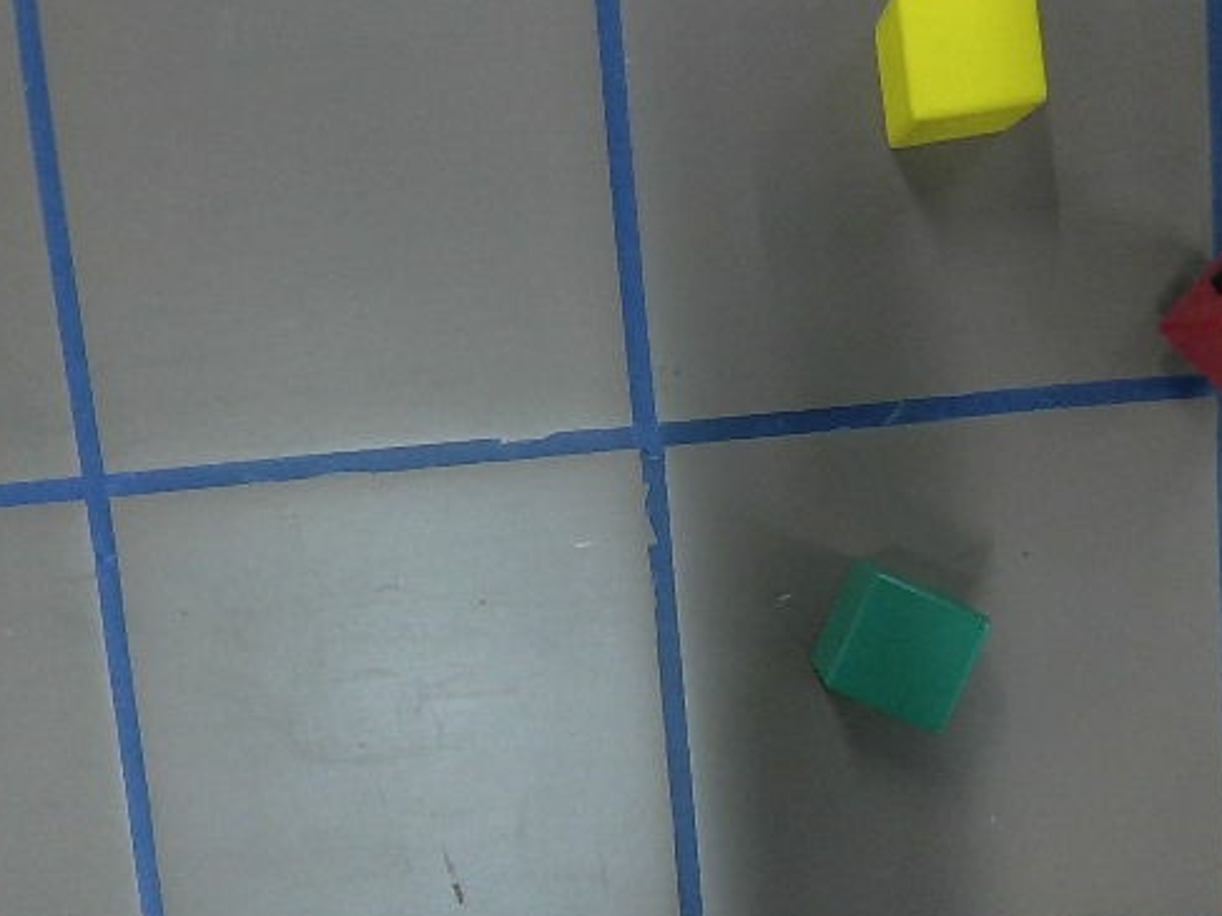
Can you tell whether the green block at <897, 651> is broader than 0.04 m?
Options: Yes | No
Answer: Yes
